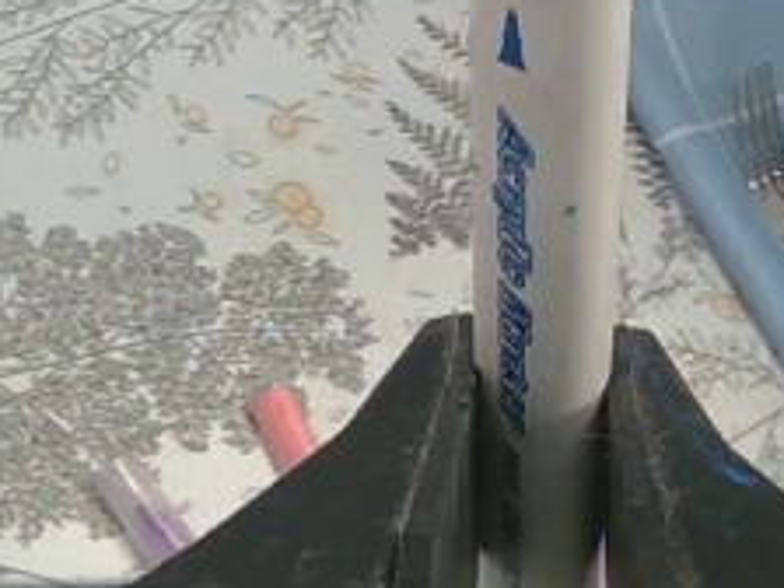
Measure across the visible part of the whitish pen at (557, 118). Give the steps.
Actual size ≈ 1.2 cm
Edge pixels: (474, 116), (625, 120)
Apparent size = sqrt((625 - 474)^2 + (120 - 116)^2) = 151 px
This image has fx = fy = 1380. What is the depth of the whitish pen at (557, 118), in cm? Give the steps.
Distance from the camera = focal length * actual size / apparent size = 1380 * 1.2 / 151 = 11.0 cm
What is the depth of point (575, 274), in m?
0.11
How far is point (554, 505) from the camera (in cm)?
12.6
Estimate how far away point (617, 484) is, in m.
0.10
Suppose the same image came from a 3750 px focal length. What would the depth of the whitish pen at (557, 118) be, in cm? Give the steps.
Distance from the camera = focal length * actual size / apparent size = 3750 * 1.2 / 151 = 29.8 cm
